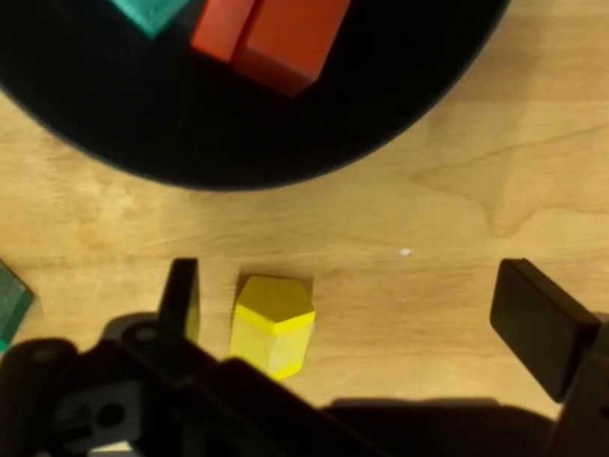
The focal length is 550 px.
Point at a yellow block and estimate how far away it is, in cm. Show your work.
Pixel: (272, 328)
Opposite edges: (232, 320), (311, 334)
Apparent size = sqrt((311 - 232)**2 + (334 - 320)**2) = 80 px
Real size ~ 3.9 cm
Distance = focal length * real size / apparent size = 550 * 3.9 / 80 = 26.8 cm
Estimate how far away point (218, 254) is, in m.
0.276
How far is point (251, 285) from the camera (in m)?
0.275
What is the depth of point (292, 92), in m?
0.207
